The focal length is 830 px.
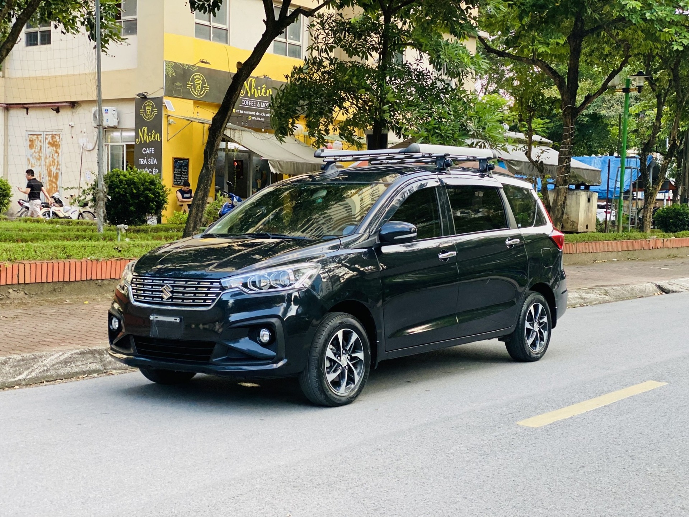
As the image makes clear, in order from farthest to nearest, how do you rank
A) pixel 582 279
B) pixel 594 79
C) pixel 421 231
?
pixel 594 79
pixel 582 279
pixel 421 231

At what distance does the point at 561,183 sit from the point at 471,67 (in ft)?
25.0

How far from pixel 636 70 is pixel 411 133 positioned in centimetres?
1334

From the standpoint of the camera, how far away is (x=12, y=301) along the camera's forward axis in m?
9.70

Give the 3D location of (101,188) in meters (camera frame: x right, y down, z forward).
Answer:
(-4.41, -1.26, 15.10)

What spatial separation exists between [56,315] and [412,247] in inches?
182

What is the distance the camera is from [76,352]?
728 cm

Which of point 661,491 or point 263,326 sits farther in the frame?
point 263,326

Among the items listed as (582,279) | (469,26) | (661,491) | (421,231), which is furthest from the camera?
(582,279)

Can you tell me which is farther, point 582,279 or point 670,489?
point 582,279

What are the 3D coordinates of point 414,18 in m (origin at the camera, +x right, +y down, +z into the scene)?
(1.16, -3.98, 13.82)

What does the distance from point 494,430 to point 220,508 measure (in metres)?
2.21

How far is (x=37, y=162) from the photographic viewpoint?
26047 millimetres

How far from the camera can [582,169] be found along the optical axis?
2622 centimetres

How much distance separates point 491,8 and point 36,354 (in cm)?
865

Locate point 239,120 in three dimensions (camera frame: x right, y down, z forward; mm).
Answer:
(-3182, -4194, 25266)

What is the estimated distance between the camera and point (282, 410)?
19.6 feet

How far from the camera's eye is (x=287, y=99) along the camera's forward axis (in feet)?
46.2

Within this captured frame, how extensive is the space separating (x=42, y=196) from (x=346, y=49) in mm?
13542

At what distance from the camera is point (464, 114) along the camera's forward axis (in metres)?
13.1

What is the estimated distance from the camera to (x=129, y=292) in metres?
6.05

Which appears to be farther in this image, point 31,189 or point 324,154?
point 31,189

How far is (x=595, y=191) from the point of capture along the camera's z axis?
33.2 m
